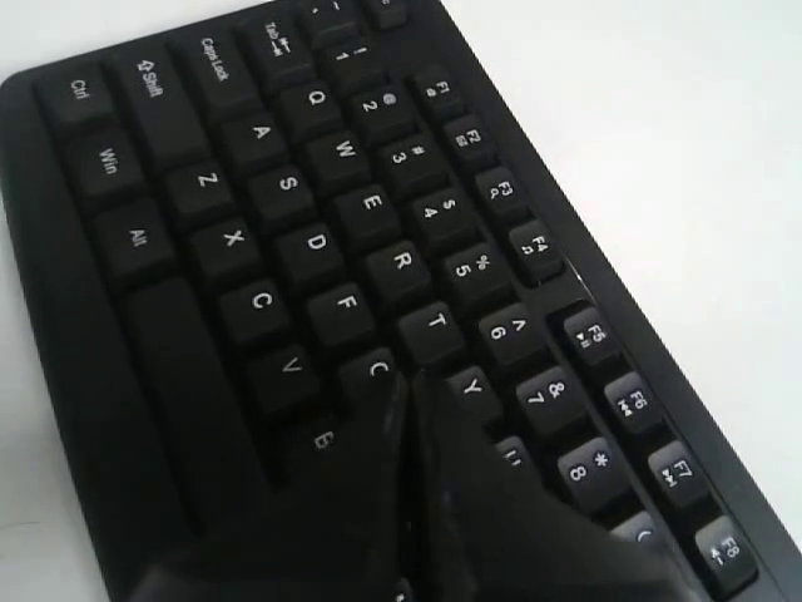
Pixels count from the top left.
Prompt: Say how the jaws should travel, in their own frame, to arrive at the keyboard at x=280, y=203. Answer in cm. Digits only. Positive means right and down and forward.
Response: (-3.3, -3.3, 6.2)

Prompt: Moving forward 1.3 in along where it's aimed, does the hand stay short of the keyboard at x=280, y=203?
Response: Yep.

